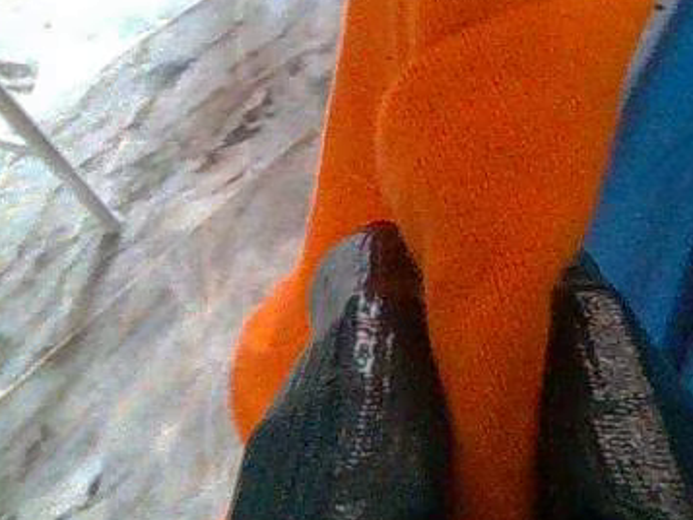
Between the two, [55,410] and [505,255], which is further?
[55,410]

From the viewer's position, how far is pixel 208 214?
99.2 centimetres

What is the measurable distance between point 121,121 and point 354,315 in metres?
1.072

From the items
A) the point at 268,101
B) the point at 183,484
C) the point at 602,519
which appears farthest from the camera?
the point at 268,101

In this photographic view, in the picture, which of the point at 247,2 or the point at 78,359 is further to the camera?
the point at 247,2

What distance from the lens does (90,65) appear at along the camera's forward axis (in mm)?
1135

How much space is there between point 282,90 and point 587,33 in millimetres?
1072

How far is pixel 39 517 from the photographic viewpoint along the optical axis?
2.606 feet

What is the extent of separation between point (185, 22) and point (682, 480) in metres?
1.219

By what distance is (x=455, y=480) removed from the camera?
6.3 cm

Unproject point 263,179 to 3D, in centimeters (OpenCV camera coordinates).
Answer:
(-10.7, -10.4, 102.3)

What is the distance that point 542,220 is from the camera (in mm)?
64

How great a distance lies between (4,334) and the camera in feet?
2.961

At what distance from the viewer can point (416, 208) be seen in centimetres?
6.8

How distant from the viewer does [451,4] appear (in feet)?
0.229

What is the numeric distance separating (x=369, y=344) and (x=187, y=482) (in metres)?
0.795

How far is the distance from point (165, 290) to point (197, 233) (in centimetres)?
8.4

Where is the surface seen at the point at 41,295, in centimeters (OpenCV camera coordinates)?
(-34.7, 4.0, 92.8)

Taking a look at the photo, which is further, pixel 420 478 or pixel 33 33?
pixel 33 33

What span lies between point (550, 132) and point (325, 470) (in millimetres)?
32

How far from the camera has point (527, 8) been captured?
0.067 m

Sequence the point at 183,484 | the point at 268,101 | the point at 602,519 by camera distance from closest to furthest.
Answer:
1. the point at 602,519
2. the point at 183,484
3. the point at 268,101

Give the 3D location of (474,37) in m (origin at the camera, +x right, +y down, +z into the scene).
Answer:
(0.011, -0.019, 0.066)
